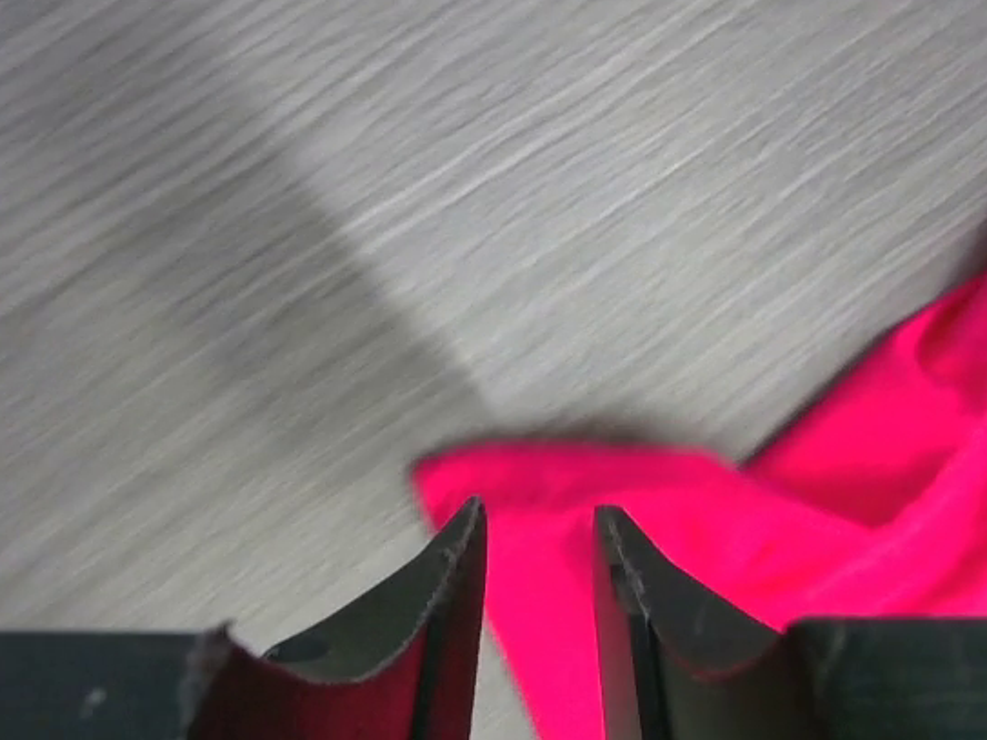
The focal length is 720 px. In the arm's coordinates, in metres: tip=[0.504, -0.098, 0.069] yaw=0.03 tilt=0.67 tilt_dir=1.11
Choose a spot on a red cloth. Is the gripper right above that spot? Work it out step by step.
Red cloth: pixel (977, 433)
Where the gripper would land: (488, 452)
Error right in the image ≈ 0.154 m
Error up in the image ≈ -0.005 m, ignoring height (the point only appears above the landing spot because of the viewpoint)
Image right, in the arm's axes = (cos(yaw), sin(yaw)) = (cos(0.03), sin(0.03)) = (1.000, 0.030)
Image up, in the arm's axes = (-sin(yaw), cos(yaw)) = (-0.030, 1.000)
Move = error right × image right + error up × image up = 0.154 × (1.000, 0.030) + (-0.005) × (-0.030, 1.000) = (0.154, 0.000) m
New position = tip + move = (0.504, -0.098) + (0.154, 0.000) = (0.658, -0.098) m
Length of the move = √(0.154² + 0.000²) = 0.154 m
Lined up (within 0.02 m)? 0.154 ≥ 0.02, so no
